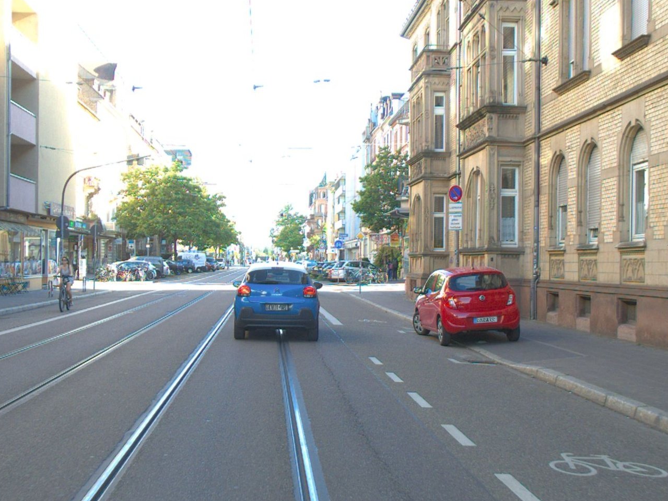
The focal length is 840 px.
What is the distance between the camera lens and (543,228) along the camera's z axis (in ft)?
71.9

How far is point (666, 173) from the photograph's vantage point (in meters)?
15.3

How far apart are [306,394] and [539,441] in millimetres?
3118

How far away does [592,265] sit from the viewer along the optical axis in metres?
18.7

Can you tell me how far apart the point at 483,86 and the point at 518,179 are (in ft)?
9.06

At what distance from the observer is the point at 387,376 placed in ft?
37.5

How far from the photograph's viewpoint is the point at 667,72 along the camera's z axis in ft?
49.8

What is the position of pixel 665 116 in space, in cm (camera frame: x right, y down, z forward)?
(592, -227, 1538)

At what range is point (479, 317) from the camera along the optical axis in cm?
1663

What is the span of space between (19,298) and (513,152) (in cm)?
1902

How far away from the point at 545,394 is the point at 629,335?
21.5 ft

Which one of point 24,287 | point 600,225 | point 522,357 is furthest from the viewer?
point 24,287

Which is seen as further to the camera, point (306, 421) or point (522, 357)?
point (522, 357)

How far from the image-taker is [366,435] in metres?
7.51

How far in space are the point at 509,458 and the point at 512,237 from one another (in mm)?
16995

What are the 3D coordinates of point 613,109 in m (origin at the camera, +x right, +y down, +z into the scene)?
(5.74, -2.76, 17.62)

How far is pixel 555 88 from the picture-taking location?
21.1 m

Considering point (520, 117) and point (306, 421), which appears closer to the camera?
point (306, 421)

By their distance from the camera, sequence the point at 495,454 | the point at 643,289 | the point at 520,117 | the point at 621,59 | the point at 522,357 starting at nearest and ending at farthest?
1. the point at 495,454
2. the point at 522,357
3. the point at 643,289
4. the point at 621,59
5. the point at 520,117

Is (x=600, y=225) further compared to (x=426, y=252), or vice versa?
(x=426, y=252)

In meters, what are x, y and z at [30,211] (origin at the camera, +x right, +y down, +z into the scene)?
(-13.01, -1.57, 35.61)

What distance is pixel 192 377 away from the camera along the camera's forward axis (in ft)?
36.2

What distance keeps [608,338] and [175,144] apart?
37.6m
